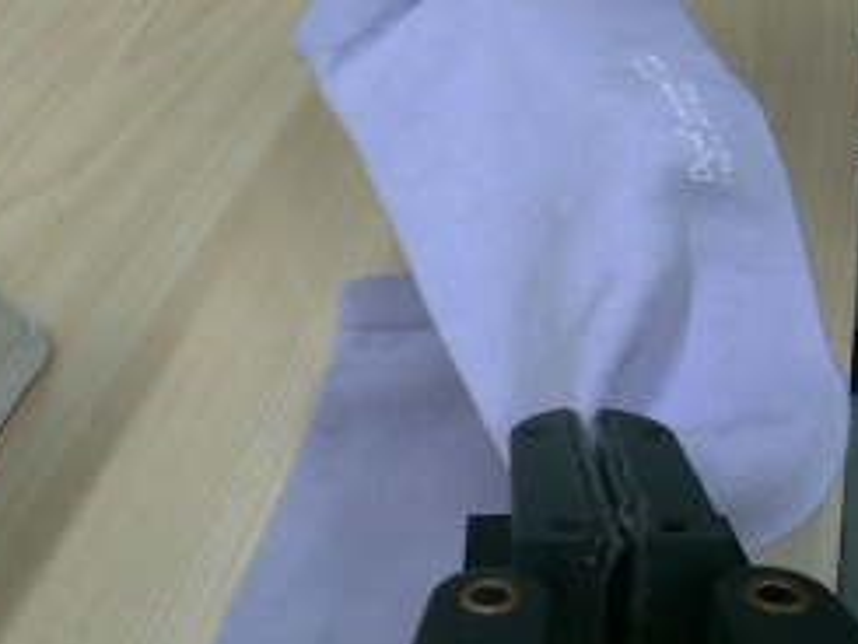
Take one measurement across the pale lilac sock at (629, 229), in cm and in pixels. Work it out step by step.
Physical size ≈ 7.0 cm
Endpoints: (435, 325), (777, 156)
Size in the image = sqrt((777 - 435)^2 + (325 - 156)^2) = 381 px
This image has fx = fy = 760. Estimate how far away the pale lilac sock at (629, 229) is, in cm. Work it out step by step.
Depth = focal length * physical size / size in the image = 760 * 7.0 / 381 = 14.0 cm
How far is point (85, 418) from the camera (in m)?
0.20
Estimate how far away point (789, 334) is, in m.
0.12
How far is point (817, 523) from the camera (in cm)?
18.5
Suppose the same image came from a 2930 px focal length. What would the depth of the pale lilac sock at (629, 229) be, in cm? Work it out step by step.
Depth = focal length * physical size / size in the image = 2930 * 7.0 / 381 = 53.8 cm
